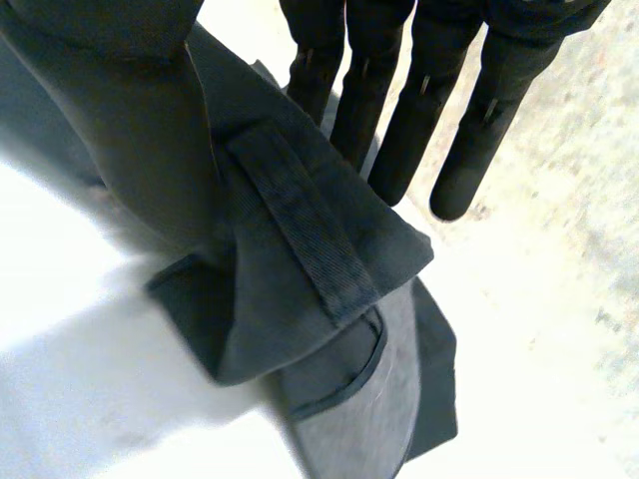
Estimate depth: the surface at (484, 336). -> 46.7 centimetres.
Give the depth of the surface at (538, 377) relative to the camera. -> 52.0 centimetres.
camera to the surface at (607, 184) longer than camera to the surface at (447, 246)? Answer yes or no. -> No.
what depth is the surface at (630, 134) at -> 46.4 centimetres.
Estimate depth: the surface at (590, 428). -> 52.2 centimetres.
